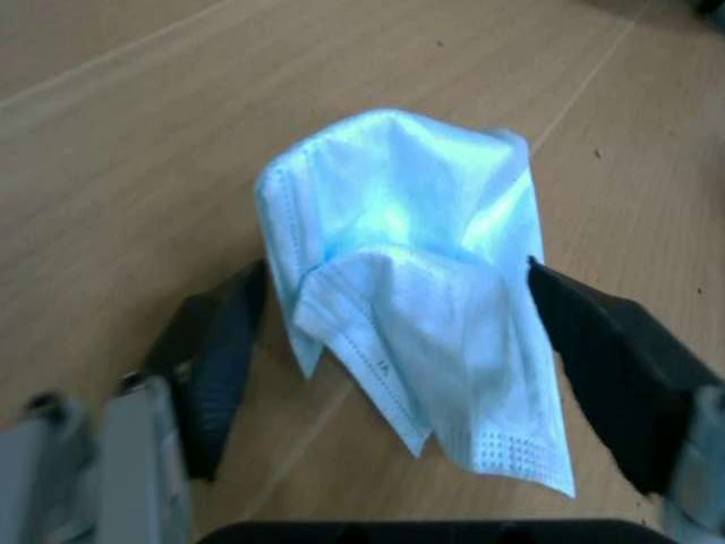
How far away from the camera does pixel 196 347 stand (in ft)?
0.272

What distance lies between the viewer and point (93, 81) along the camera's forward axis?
0.138 metres

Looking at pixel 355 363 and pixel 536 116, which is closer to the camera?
pixel 355 363

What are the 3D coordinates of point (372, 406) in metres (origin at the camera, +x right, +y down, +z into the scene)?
(0.004, 0.033, 0.123)

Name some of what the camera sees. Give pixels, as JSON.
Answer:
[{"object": "crumpled blue face mask", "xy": [414, 283]}]

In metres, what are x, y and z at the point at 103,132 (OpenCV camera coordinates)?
(-0.093, -0.039, 0.131)

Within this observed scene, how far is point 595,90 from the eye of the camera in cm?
21.1

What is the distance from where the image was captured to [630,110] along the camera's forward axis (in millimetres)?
212

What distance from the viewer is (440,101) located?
7.00 inches

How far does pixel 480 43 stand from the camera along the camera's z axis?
0.202 meters

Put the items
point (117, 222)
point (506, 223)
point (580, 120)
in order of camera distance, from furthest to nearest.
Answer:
point (580, 120) → point (506, 223) → point (117, 222)

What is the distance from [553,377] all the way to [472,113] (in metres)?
0.100

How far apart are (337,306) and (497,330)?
5.9cm

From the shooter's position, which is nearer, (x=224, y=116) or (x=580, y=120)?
(x=224, y=116)

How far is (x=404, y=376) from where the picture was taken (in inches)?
5.00

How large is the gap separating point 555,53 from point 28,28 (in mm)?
259

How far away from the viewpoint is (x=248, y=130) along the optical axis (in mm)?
146

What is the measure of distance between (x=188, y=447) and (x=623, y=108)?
0.836ft
